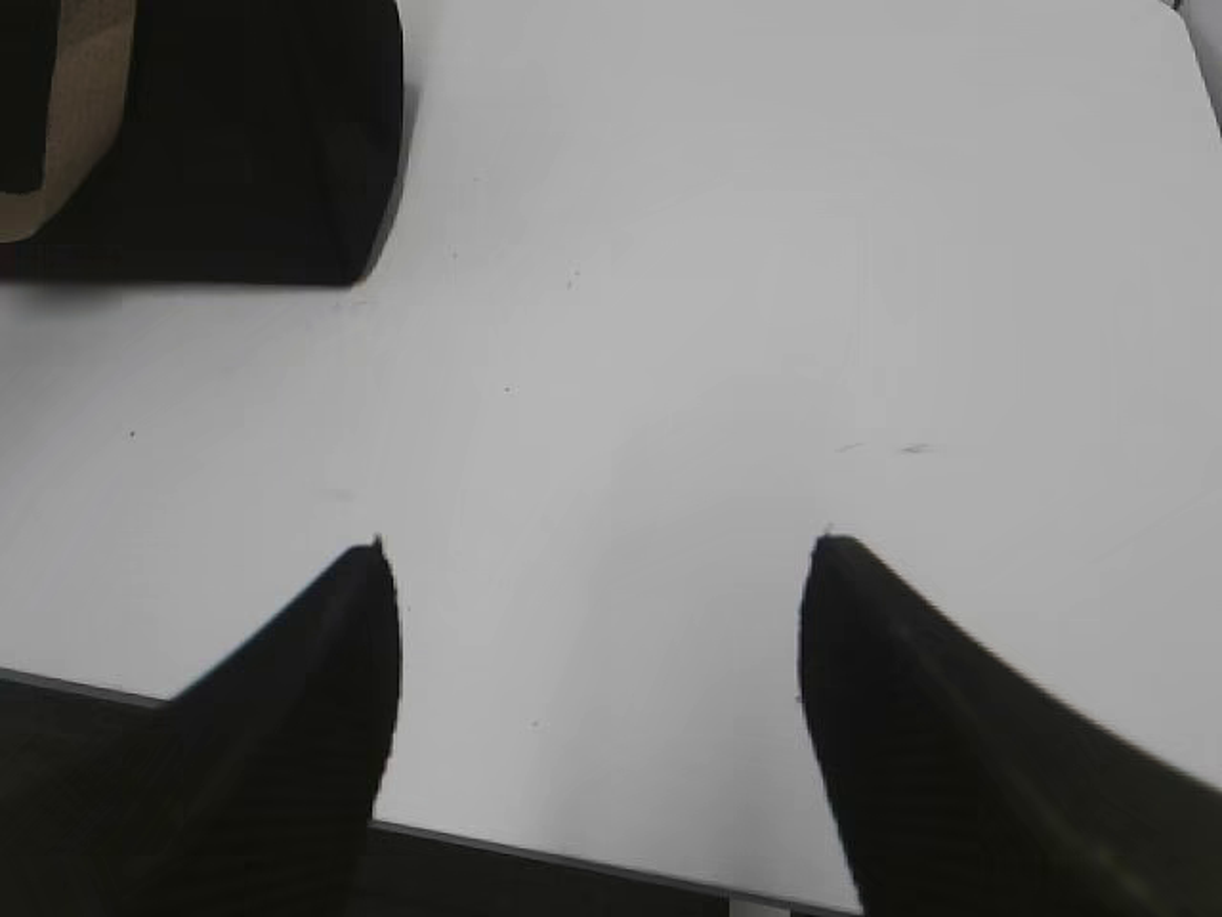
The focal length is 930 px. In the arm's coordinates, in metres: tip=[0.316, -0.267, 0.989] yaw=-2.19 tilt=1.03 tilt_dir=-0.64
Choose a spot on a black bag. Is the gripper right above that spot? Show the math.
Black bag: pixel (251, 144)
Spot straight below the gripper: (572, 894)
Gap right in the picture ~ -0.131 m
Gap up in the picture ~ 0.258 m
Picture right, in the arm's axes = (cos(yaw), sin(yaw)) = (cos(-2.19), sin(-2.19)) = (-0.580, -0.814)
Picture up, in the arm's axes = (-sin(yaw), cos(yaw)) = (0.814, -0.580)
Move = gap right * picture right + gap up * picture up = -0.131 * (-0.580, -0.814) + 0.258 * (0.814, -0.580) = (0.286, -0.043) m
Goal = tip + move = (0.316, -0.267) + (0.286, -0.043) = (0.602, -0.310) m
Length of the move = sqrt(0.286**2 + (-0.043)**2) = 0.289 m
Lined up (within 0.02 m)? 0.289 >= 0.02, so no
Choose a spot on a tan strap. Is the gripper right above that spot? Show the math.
Tan strap: pixel (67, 106)
Spot straight below the gripper: (572, 894)
Gap right in the picture ~ -0.188 m
Gap up in the picture ~ 0.247 m
Picture right, in the arm's axes = (cos(yaw), sin(yaw)) = (cos(-2.19), sin(-2.19)) = (-0.580, -0.814)
Picture up, in the arm's axes = (-sin(yaw), cos(yaw)) = (0.814, -0.580)
Move = gap right * picture right + gap up * picture up = -0.188 * (-0.580, -0.814) + 0.247 * (0.814, -0.580) = (0.310, 0.010) m
Goal = tip + move = (0.316, -0.267) + (0.310, 0.010) = (0.626, -0.257) m
Length of the move = sqrt(0.310**2 + 0.010**2) = 0.310 m
Lined up (within 0.02 m)? 0.310 >= 0.02, so no
